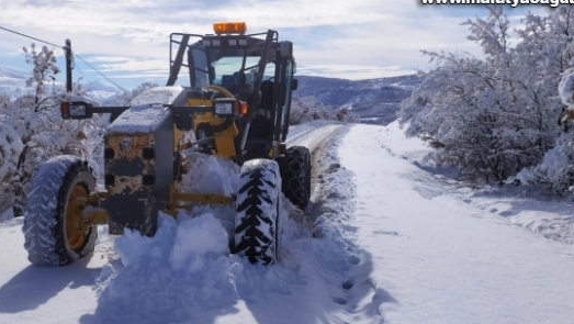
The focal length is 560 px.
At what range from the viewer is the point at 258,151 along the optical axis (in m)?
8.33

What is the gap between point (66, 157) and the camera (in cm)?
538

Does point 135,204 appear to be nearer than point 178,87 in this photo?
Yes

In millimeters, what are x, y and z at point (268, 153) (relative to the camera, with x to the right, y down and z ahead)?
(-282, -131, 8383)

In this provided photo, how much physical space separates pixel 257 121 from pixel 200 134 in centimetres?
180

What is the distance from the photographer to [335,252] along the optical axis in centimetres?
629

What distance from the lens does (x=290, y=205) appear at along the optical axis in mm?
7170

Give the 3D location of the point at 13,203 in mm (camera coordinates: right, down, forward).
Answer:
(-6268, 952, 12482)

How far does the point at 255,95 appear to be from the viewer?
23.7 ft

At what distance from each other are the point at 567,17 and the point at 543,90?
156 cm

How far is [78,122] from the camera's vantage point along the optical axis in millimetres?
13191

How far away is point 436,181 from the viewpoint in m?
14.5

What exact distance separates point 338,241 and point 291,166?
2.36 m

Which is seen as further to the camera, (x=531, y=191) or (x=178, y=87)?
(x=531, y=191)

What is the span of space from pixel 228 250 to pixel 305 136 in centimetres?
2525

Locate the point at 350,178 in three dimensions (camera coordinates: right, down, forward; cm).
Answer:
(147, 39, 1312)

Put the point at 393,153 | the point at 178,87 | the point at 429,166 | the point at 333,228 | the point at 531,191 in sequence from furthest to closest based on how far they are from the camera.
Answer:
the point at 393,153 > the point at 429,166 > the point at 531,191 > the point at 333,228 > the point at 178,87

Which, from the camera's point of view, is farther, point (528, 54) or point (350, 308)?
point (528, 54)

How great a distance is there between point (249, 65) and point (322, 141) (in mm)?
18443

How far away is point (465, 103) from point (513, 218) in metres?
4.86

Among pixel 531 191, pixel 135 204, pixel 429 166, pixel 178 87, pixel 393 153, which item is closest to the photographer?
pixel 135 204

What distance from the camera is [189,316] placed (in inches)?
152

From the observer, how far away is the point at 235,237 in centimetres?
480
